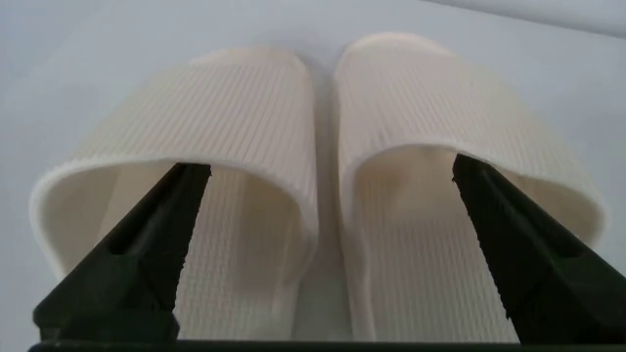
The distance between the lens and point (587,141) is 24 centimetres.
